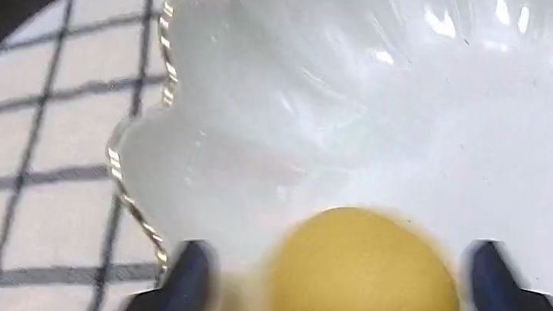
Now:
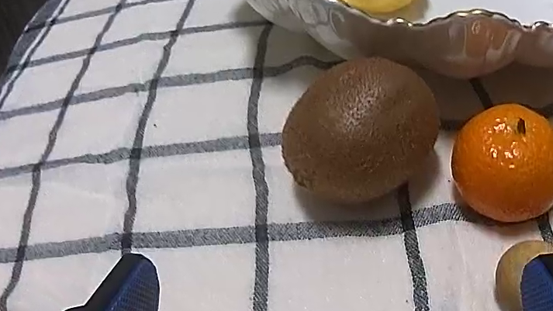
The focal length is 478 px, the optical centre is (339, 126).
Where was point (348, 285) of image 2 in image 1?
out of view
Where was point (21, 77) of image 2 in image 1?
out of view
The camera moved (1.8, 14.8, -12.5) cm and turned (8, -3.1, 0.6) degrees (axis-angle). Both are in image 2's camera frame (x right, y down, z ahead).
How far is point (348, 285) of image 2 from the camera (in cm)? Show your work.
In image 1: out of view, so can't triangulate
Depth by eye: about 17.1 cm
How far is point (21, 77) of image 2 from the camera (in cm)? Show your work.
In image 1: out of view, so can't triangulate
Depth by eye: about 28.0 cm
